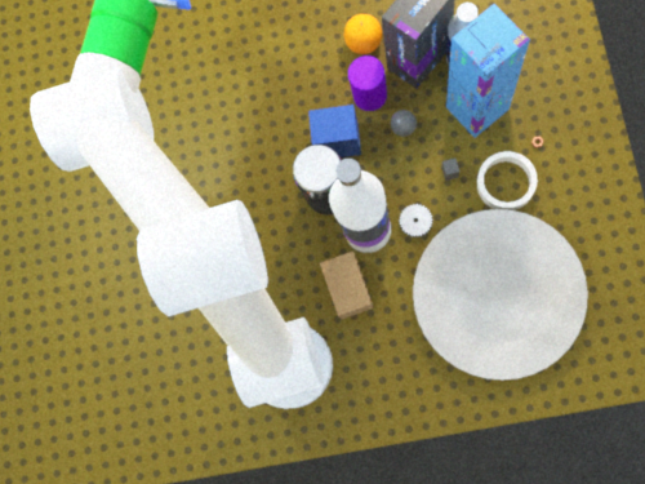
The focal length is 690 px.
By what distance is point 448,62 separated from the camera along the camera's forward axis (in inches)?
45.66

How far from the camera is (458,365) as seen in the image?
1036 mm

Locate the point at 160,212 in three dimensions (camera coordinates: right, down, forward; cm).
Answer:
(-17.4, -3.1, 76.1)

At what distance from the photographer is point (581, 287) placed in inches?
40.80

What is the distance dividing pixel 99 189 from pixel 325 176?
430 mm

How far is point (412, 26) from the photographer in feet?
3.328

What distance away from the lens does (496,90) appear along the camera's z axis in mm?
1000

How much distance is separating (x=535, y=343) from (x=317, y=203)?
399mm

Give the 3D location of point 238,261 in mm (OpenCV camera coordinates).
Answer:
(-86, 20, 716)

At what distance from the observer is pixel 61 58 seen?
1.274 metres

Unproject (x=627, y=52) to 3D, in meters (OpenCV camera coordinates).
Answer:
(0.919, -0.570, 2.050)

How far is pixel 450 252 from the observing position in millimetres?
1086

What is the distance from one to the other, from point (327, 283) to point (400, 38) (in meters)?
0.385

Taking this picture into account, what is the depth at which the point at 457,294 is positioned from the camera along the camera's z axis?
1.076 meters

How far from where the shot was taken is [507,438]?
185.6cm
